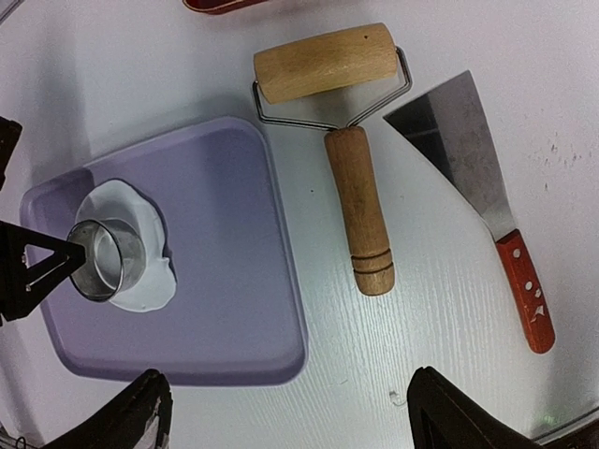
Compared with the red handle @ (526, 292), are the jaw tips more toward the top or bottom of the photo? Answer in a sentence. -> The jaw tips are closer to the bottom edge than the red handle @ (526, 292).
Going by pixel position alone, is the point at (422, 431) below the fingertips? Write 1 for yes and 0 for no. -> 1.
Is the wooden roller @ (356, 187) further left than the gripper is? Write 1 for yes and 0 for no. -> 0
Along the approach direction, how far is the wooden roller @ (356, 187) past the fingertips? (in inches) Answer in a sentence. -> The axial distance from the jaws to the wooden roller @ (356, 187) is 5.2 inches.
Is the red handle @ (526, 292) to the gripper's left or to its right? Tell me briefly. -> Measured against the claw, the red handle @ (526, 292) lies right.
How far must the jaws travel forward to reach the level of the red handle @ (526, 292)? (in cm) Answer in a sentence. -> Measured along the approach axis, the fingertips are short of the red handle @ (526, 292) by 9.7 centimeters.
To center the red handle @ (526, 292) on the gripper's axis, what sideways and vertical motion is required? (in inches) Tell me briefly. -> Go 7.1 inches right and 2.0 inches down.
